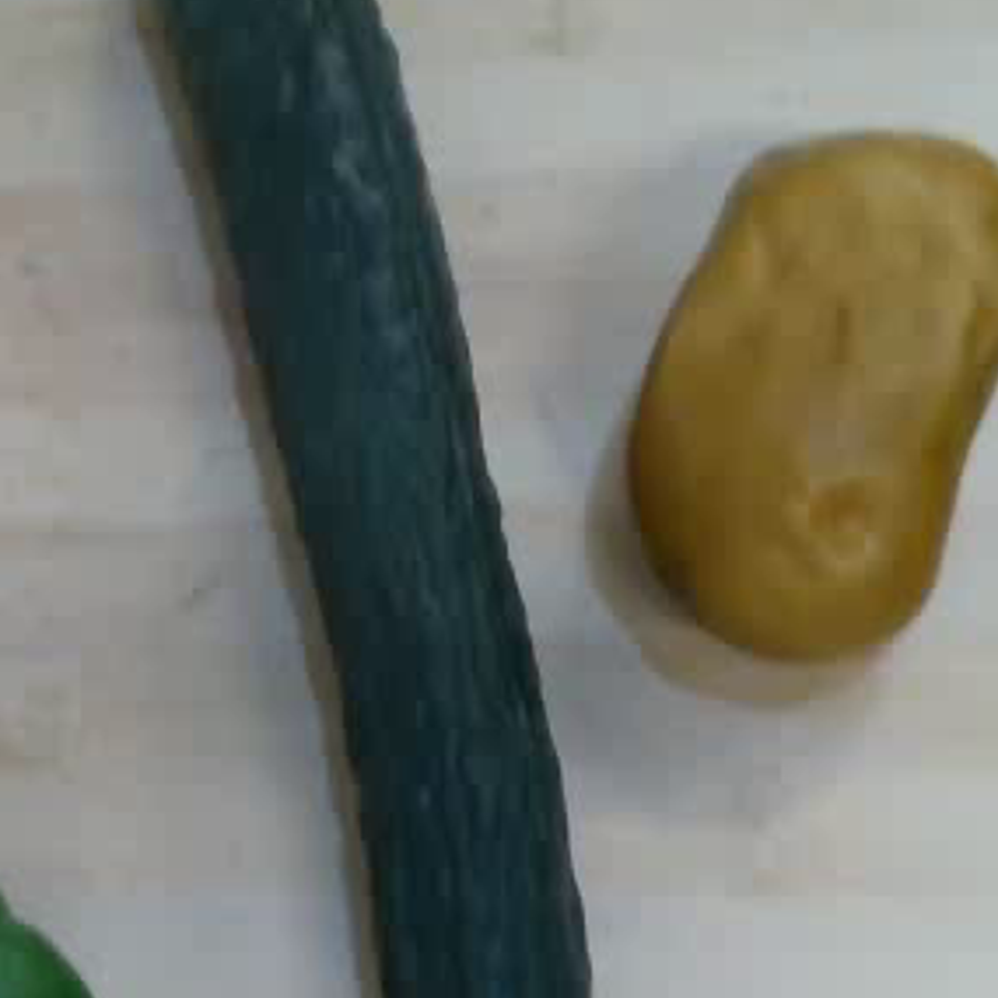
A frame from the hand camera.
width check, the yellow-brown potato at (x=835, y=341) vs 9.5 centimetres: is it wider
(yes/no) no
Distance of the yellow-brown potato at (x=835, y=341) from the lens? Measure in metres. around 0.342 metres
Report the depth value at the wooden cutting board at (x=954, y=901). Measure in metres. around 0.370 metres
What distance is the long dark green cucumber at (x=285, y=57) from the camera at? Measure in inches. around 15.2 inches
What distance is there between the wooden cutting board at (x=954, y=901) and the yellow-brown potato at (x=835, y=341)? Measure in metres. around 0.100 metres
